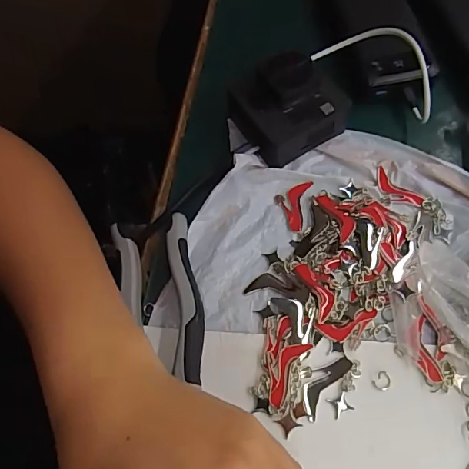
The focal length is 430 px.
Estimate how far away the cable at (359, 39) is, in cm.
34.1
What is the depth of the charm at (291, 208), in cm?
34.0
